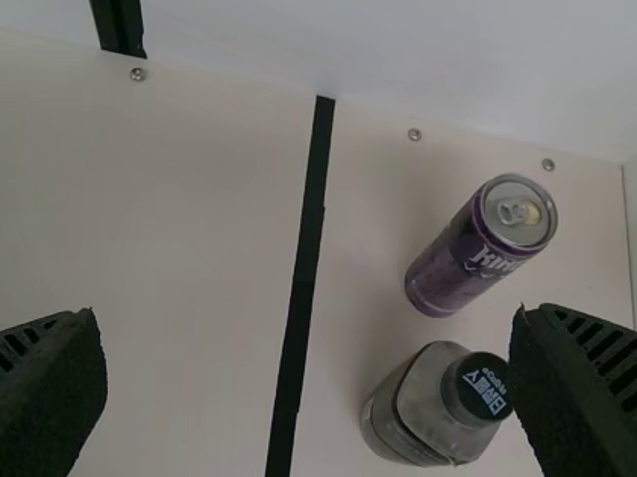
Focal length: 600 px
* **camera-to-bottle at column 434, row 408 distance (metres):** 0.330
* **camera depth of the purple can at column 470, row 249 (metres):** 0.391
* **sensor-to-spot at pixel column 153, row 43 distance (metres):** 0.535
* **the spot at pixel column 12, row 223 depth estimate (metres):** 0.470
